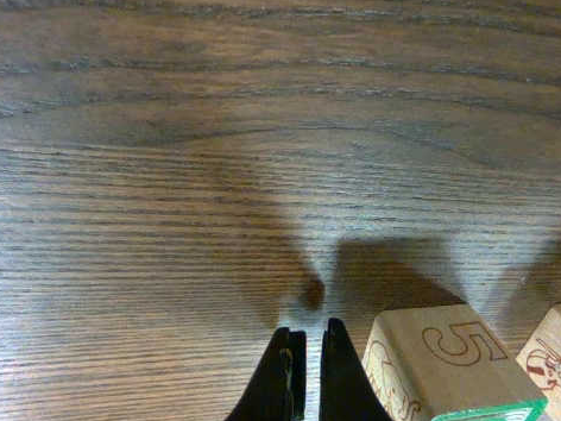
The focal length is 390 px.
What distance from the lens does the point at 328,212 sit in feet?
0.28

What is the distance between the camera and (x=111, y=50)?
0.207 ft

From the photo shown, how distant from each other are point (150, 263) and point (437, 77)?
0.232 ft

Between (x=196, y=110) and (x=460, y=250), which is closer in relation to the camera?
(x=196, y=110)

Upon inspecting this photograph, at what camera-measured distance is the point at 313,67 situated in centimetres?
7.0

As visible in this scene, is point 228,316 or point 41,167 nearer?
point 41,167

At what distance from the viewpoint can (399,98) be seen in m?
0.07

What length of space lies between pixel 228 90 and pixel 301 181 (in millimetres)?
23

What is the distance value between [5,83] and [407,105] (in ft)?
0.23

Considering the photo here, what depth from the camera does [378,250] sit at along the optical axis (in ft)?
0.31

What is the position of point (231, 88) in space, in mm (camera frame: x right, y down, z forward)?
(-9, -22, 69)

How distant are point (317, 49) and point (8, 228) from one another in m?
0.07

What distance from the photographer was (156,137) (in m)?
0.07

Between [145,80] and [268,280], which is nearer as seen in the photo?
[145,80]

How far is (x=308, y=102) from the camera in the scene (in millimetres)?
73

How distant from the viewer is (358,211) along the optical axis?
8.7 cm

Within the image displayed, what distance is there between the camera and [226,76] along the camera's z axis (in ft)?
0.22

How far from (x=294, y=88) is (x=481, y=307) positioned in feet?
0.29

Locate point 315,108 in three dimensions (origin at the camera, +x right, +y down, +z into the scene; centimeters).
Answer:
(0.7, -1.9, 7.3)

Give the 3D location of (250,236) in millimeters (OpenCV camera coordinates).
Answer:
(-7, 6, 85)

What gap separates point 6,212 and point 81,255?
0.01m
